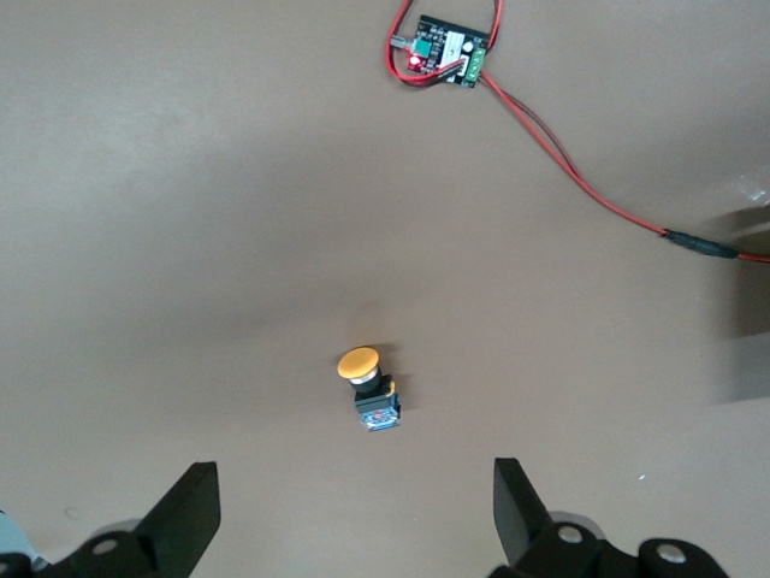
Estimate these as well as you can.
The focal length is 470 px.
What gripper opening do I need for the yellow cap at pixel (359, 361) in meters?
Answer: Approximately 0.036 metres.
